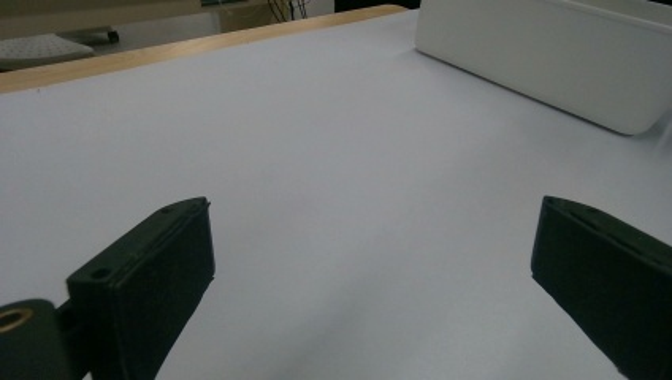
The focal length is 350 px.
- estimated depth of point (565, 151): 30 centimetres
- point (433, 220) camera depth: 22 centimetres
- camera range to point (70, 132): 25 centimetres
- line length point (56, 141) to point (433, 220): 27 centimetres
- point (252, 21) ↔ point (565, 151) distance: 177 centimetres
